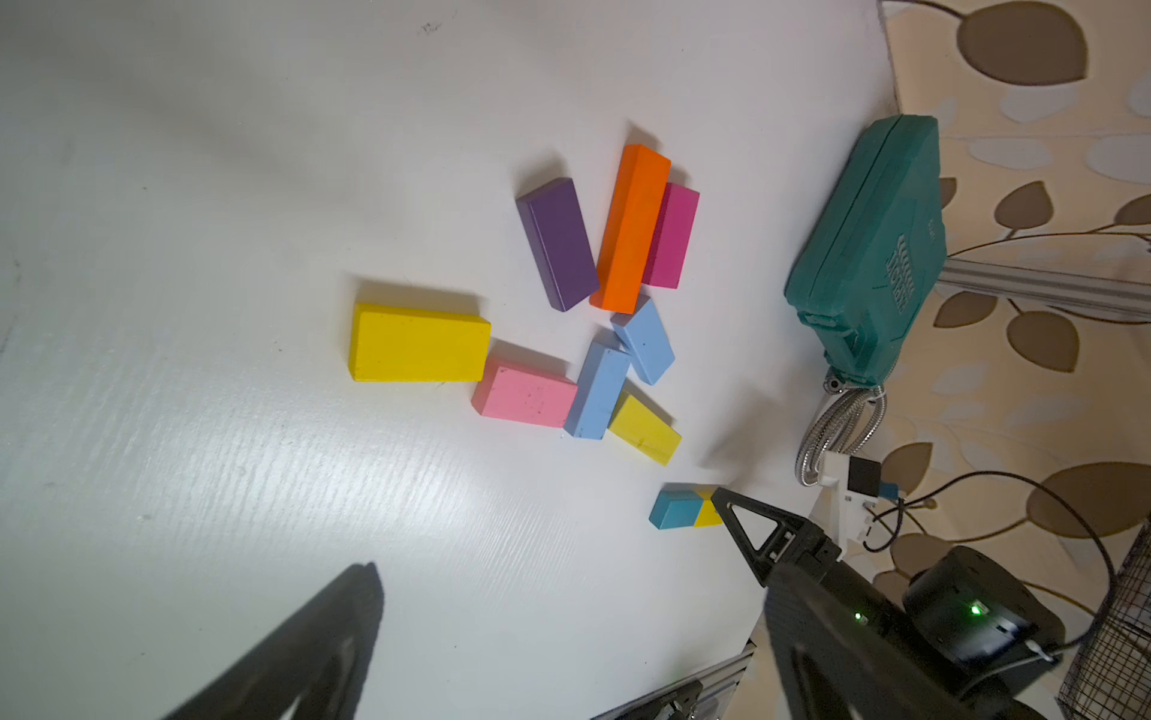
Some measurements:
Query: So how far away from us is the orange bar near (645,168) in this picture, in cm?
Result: 22.9 cm
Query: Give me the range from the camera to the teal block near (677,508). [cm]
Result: 37.4 cm
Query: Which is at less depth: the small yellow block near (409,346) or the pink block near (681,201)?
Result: the small yellow block
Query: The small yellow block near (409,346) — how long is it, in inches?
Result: 2.3 in
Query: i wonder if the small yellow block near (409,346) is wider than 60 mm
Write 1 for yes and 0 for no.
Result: 0
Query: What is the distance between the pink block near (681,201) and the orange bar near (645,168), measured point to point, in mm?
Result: 37 mm
